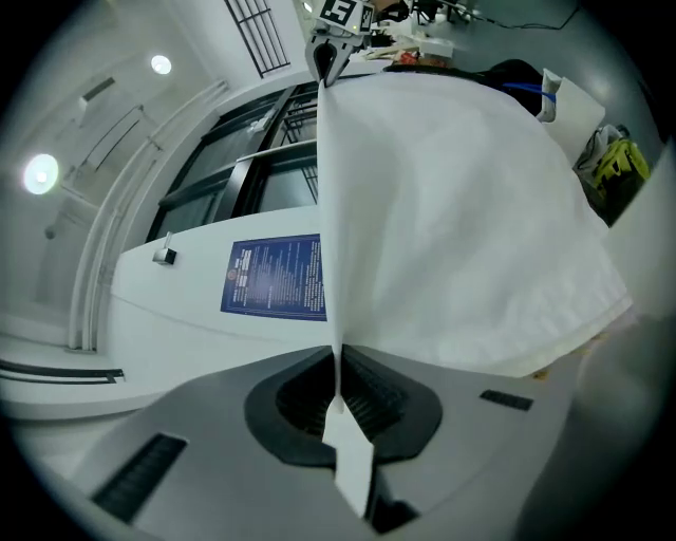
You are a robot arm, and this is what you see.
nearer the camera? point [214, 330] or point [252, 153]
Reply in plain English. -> Point [214, 330] is nearer.
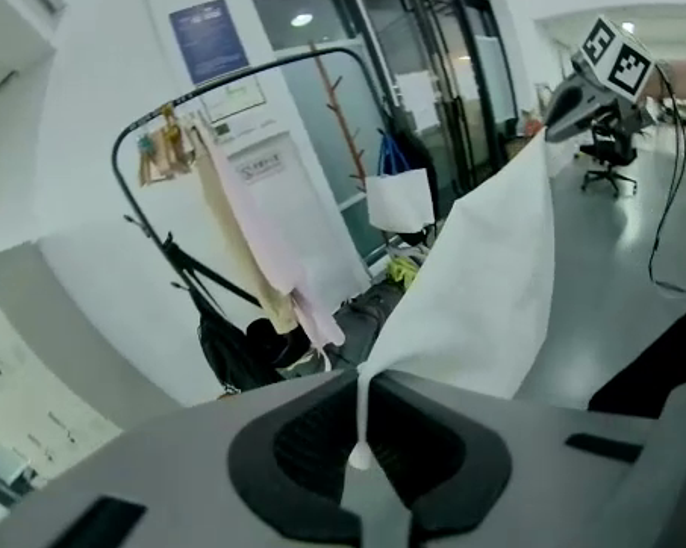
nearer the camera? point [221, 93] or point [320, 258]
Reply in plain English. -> Point [221, 93] is nearer.
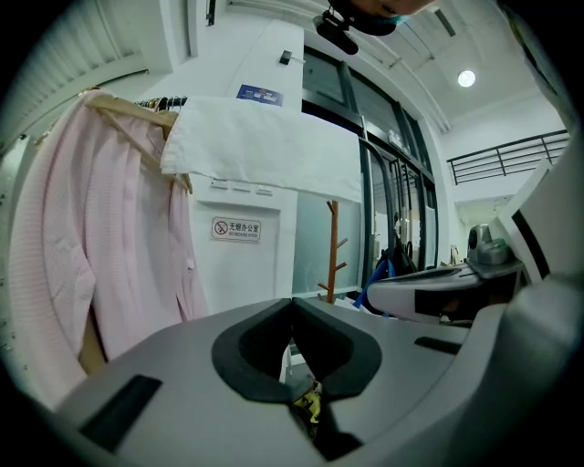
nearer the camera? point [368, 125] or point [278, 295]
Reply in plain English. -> Point [278, 295] is nearer.
